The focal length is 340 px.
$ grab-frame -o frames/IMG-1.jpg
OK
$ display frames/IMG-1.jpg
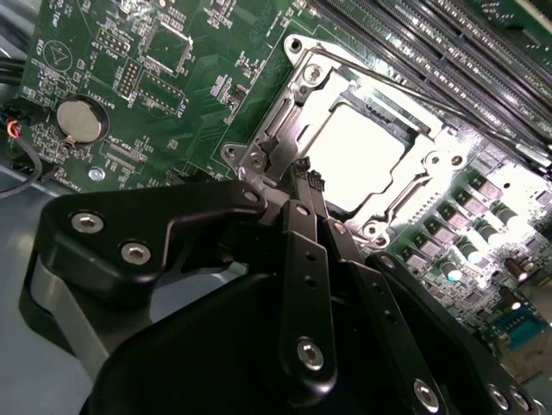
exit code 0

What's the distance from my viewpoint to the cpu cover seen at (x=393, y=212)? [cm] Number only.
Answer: 17.4
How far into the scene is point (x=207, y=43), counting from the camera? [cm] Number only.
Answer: 14.3
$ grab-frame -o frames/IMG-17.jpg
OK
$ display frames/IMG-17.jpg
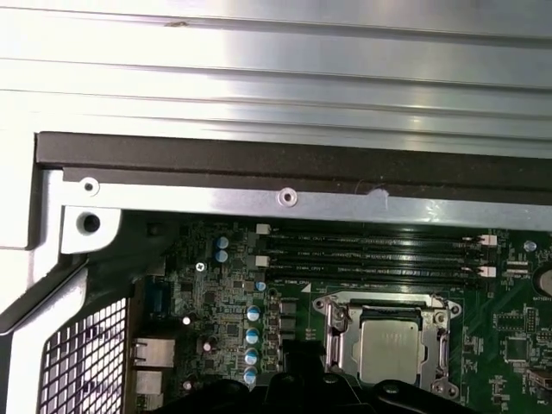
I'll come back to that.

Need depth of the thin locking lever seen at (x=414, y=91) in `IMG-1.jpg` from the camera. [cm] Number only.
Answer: 14.9
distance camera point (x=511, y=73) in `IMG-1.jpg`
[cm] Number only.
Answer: 14.3
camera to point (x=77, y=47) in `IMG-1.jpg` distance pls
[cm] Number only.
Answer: 14.5
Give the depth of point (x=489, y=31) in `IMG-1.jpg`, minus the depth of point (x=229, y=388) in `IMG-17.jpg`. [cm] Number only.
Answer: 3.5
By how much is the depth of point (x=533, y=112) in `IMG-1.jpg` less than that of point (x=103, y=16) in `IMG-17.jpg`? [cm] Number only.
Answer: 10.4
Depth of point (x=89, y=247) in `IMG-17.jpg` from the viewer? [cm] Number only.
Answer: 8.7
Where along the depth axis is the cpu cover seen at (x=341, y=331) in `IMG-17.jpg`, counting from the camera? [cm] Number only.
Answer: 22.8
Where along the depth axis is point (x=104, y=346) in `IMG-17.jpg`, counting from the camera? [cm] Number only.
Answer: 17.0
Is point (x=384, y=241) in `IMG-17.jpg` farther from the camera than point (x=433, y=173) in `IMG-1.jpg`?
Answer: yes
